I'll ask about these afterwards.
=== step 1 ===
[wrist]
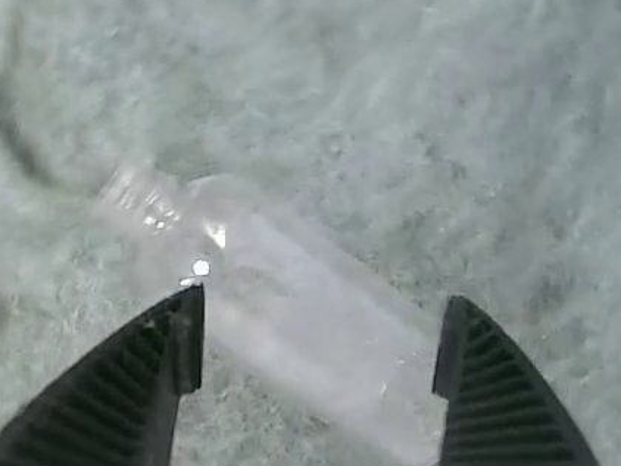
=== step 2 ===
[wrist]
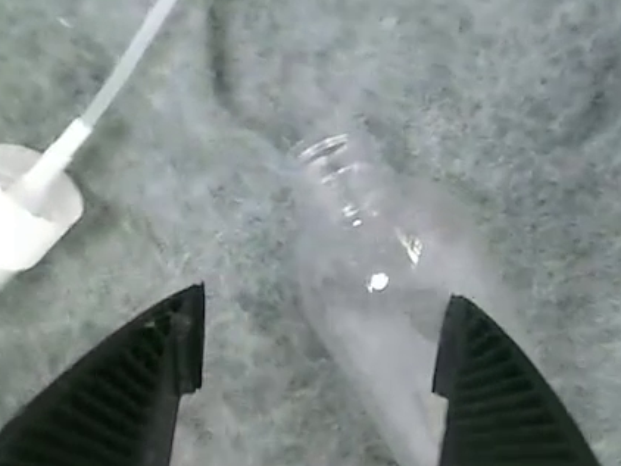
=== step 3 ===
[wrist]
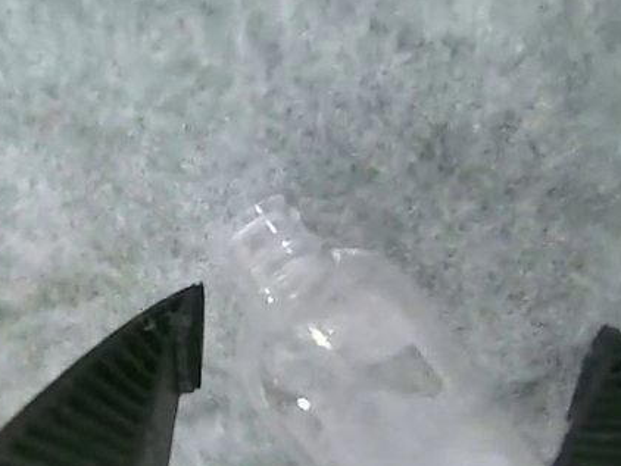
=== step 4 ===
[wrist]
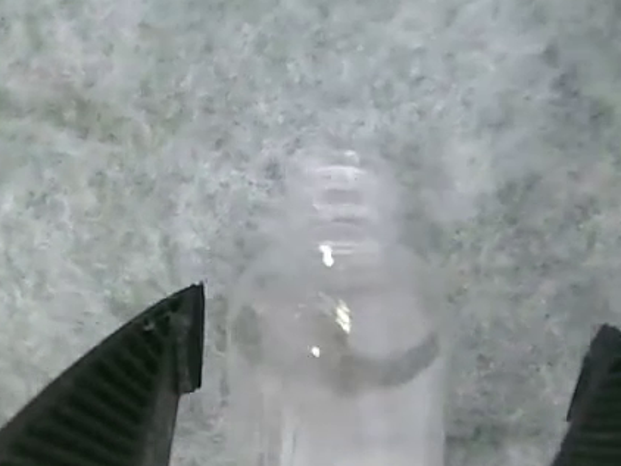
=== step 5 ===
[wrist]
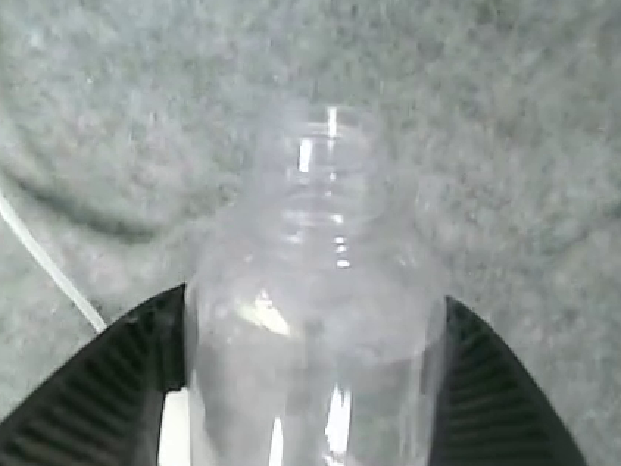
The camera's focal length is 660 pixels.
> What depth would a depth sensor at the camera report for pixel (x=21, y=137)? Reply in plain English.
Pixel (x=21, y=137) is at a depth of 17.6 centimetres.
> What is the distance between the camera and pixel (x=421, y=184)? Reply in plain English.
In camera coordinates, pixel (x=421, y=184) has a depth of 18.4 centimetres.
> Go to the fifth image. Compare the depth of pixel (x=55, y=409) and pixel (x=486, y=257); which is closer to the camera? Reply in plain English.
Of pixel (x=55, y=409) and pixel (x=486, y=257), the one in front from the camera's view is pixel (x=55, y=409).
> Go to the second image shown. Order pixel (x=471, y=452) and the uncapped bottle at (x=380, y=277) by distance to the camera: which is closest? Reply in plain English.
Looking at pixel (x=471, y=452) and the uncapped bottle at (x=380, y=277), the camera sits closer to pixel (x=471, y=452).
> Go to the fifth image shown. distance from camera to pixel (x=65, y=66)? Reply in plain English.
Looking through the camera, pixel (x=65, y=66) is about 17.0 centimetres away.
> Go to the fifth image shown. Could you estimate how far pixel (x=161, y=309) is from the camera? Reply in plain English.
The distance from the camera to pixel (x=161, y=309) is 12.3 centimetres.
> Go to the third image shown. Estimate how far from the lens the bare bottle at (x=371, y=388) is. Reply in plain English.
The camera is separated from the bare bottle at (x=371, y=388) by 16.4 centimetres.
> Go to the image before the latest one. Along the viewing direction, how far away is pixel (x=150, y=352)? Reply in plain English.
Pixel (x=150, y=352) is at a depth of 11.1 centimetres.
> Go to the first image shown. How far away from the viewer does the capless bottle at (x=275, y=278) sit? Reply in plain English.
The z-distance from the camera to the capless bottle at (x=275, y=278) is 20.2 centimetres.
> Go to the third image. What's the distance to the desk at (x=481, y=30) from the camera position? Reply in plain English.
The estimated depth of the desk at (x=481, y=30) from the camera is 14.4 centimetres.
